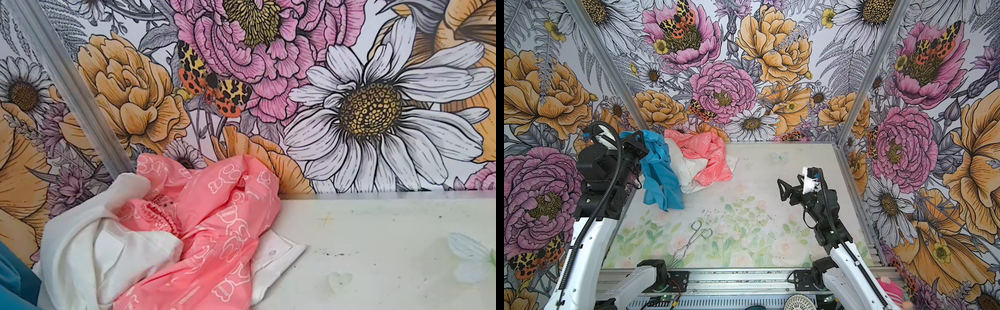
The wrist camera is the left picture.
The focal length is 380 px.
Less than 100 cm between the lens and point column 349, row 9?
Yes

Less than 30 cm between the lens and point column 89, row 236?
No

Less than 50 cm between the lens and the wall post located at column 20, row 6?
No

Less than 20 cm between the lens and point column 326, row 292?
No

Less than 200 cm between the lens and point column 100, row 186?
Yes

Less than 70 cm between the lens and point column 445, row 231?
Yes

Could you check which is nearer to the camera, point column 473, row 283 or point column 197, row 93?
Point column 473, row 283

